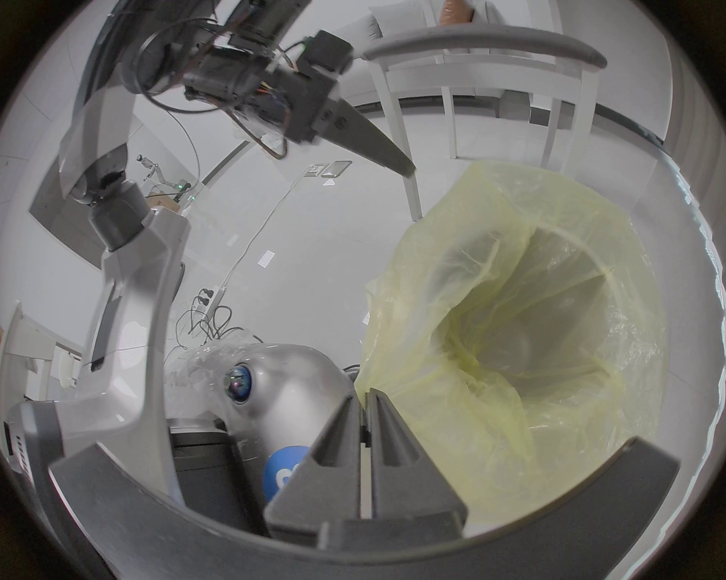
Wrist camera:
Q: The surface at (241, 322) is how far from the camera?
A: Its depth is about 63.3 centimeters.
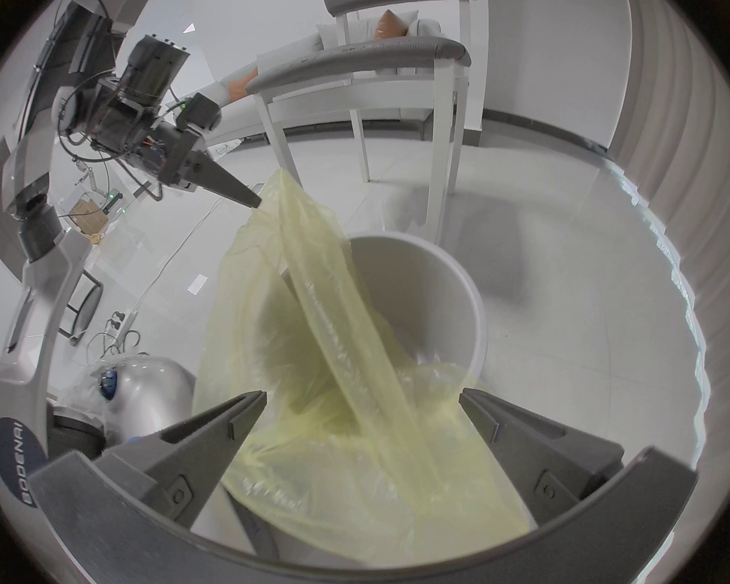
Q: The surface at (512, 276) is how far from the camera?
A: Its depth is about 45.8 centimeters.
